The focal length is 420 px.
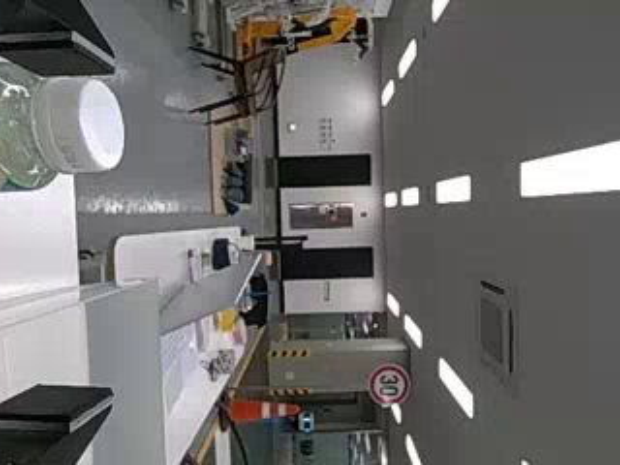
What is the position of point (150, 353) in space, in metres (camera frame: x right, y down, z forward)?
(-0.187, 0.142, 0.493)

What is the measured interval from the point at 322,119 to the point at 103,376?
321.93 inches

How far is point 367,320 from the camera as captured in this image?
28.950ft

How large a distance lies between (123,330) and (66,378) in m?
0.07

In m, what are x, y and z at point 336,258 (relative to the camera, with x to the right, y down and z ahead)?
(0.519, 0.518, 8.308)

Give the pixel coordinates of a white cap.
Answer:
[82, 124]

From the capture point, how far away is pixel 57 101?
198 mm

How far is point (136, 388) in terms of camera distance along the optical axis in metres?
0.49

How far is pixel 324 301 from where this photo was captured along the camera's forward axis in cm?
821.0

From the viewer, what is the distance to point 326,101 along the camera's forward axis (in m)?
8.32

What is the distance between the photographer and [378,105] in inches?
338.10

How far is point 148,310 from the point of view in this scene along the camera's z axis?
0.50 metres

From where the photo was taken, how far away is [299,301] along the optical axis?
8.07m
